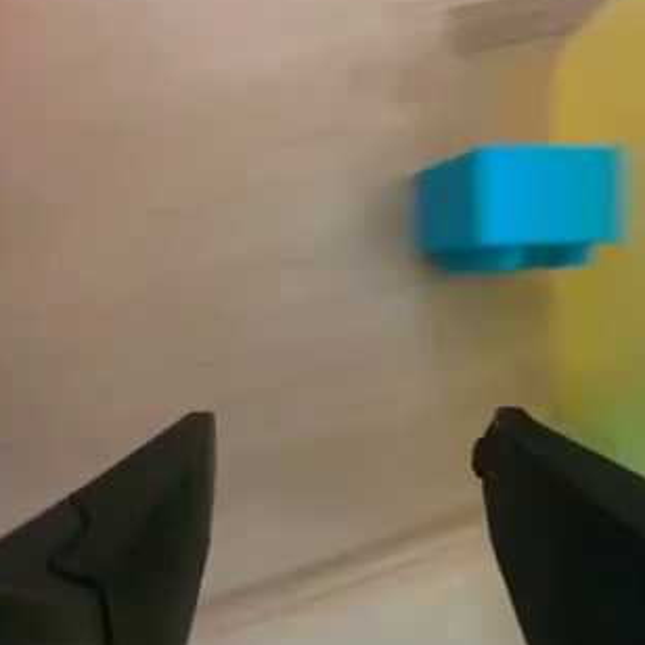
the light-blue block depth from viewpoint (centimetres)	13.0
the light-blue block max extent (centimetres)	4.4
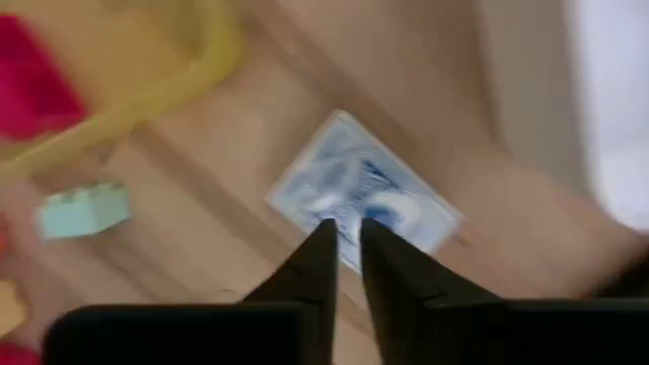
the small blue-and-white printed card depth from viewpoint (centimetres)	20.6
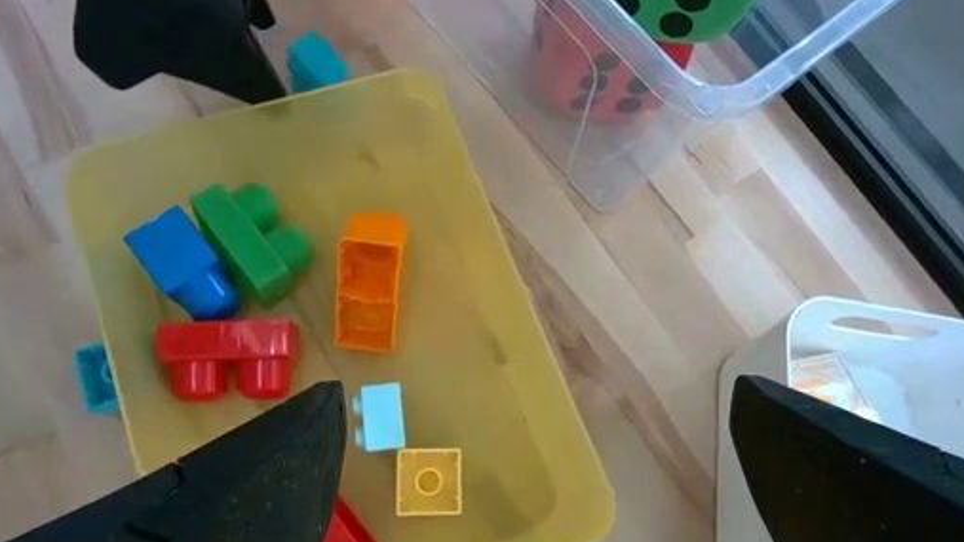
the red block at (229, 356) depth from viewpoint (centimetres)	30.4
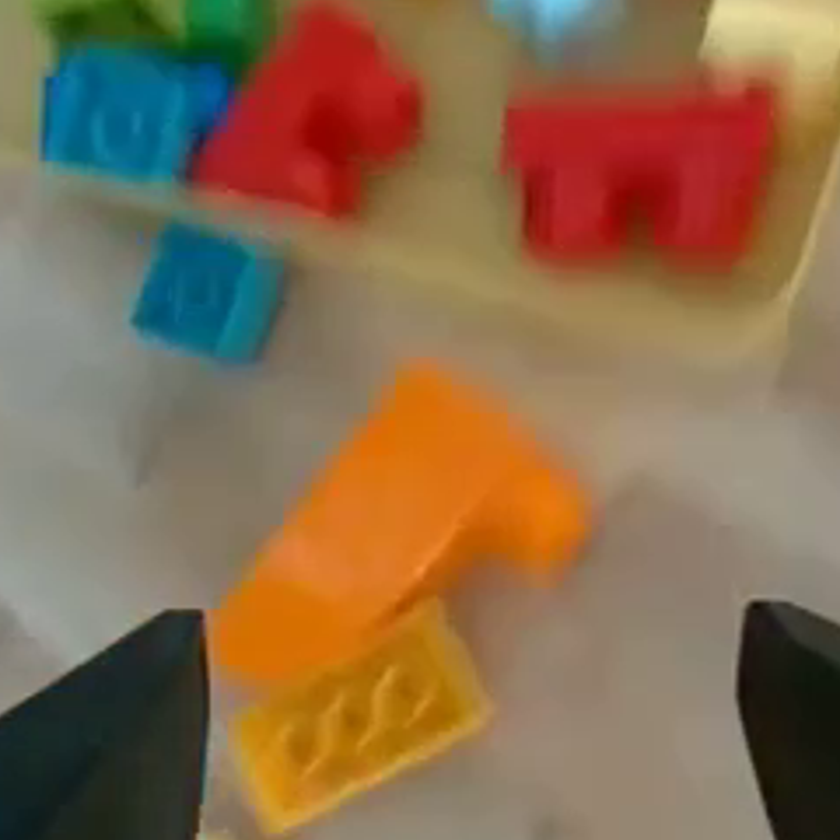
the yellow block at (365, 712) depth from viewpoint (centimetres)	28.6
